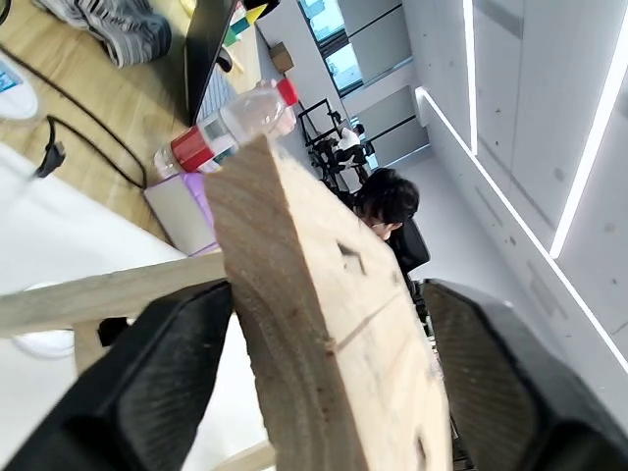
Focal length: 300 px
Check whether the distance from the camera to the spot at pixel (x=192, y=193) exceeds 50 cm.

No.

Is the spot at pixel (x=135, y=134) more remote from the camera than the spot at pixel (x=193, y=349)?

Yes.

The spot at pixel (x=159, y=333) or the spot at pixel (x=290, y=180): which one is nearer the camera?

The spot at pixel (x=159, y=333).

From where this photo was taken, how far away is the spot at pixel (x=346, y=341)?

Approx. 8.1 cm.

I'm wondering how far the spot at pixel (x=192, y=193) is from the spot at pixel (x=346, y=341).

Approx. 36.9 cm.

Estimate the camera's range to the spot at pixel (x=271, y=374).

Approx. 8.3 cm.

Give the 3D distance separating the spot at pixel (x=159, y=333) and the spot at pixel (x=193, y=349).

Approx. 1.3 cm.

